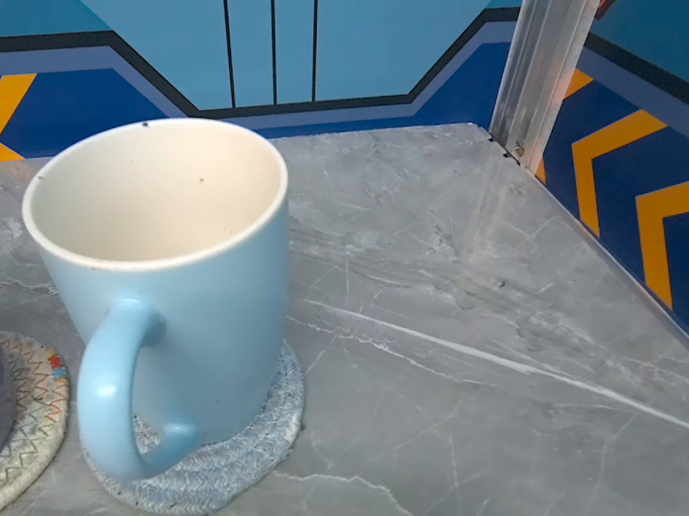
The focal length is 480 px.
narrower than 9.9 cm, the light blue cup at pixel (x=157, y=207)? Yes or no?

yes

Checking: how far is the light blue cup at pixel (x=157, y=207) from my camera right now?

19.3 cm from the camera.

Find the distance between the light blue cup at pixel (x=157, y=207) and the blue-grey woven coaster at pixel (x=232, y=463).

Roughly 10.4 cm.

